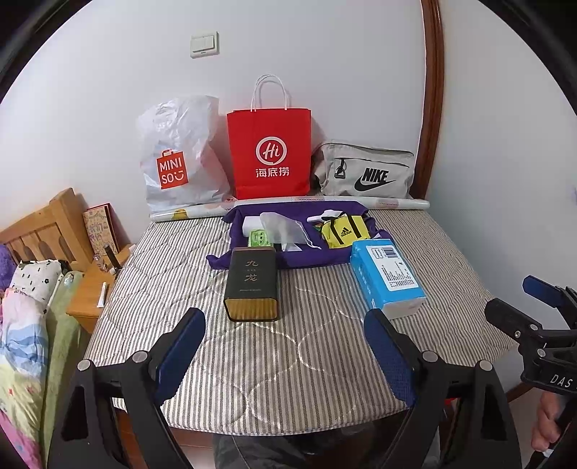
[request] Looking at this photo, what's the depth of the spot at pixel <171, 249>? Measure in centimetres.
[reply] 49.2 cm
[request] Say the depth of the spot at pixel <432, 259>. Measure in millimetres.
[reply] 465 mm
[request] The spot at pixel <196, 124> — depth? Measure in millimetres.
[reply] 474 mm
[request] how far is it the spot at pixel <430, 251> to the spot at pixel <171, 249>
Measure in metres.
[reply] 0.653 m
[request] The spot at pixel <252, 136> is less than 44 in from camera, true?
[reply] yes
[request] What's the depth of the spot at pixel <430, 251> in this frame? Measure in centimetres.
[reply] 48.7 cm
